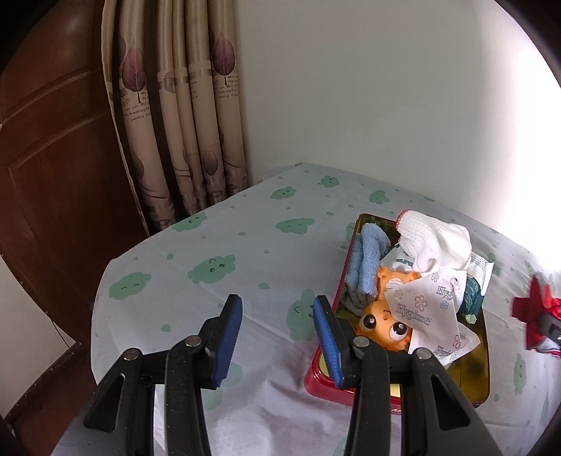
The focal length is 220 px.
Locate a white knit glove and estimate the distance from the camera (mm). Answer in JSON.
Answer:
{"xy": [434, 242], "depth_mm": 159}

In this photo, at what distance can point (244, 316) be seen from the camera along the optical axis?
0.703 feet

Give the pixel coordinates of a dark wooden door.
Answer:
[52,175]

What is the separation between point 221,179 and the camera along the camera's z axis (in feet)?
2.399

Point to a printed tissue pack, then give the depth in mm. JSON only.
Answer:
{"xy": [427, 312], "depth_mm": 142}

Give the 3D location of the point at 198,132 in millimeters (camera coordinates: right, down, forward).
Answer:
(-251, -354, 599)

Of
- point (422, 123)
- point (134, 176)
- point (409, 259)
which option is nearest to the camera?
point (409, 259)

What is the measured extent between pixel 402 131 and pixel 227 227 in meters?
0.448

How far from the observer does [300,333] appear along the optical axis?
19.9cm

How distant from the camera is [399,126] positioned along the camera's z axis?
0.392 meters

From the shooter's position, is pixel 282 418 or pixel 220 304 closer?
pixel 282 418

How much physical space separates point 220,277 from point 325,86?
527mm

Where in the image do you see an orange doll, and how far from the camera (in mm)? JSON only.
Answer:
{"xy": [382, 322], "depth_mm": 165}

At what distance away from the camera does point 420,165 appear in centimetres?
40.9

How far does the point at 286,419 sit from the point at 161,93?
2.334 feet

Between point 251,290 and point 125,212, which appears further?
point 125,212

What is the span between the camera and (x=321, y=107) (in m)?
0.490

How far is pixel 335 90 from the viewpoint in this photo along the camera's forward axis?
43.9 cm

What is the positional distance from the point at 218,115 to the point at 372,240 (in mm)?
648

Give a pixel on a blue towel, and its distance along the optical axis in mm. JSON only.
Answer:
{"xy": [366, 259], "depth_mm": 209}

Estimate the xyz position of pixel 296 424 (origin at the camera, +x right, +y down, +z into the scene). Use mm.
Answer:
(16, 147, 127)

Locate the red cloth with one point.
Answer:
[536, 312]

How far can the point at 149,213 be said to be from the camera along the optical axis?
59.0cm
